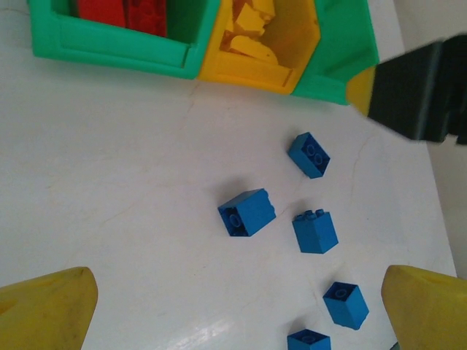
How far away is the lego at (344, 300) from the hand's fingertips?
The lego at (344, 300) is 281 mm away.
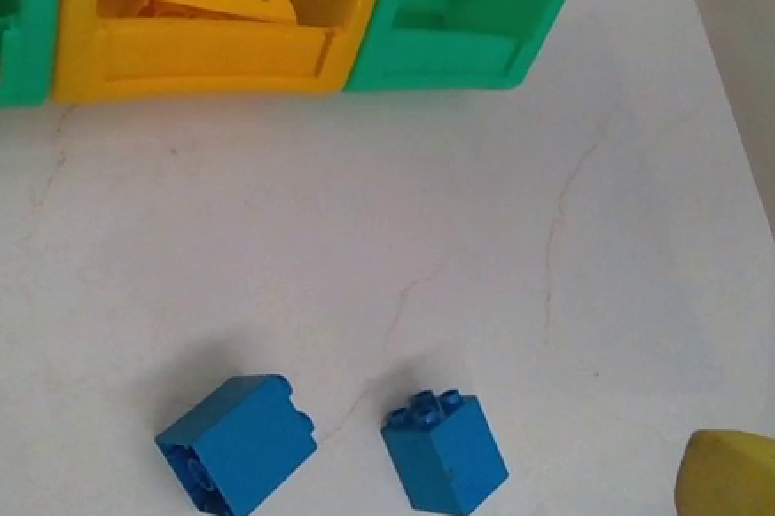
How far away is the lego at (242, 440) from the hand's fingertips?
The lego at (242, 440) is 145 mm away.
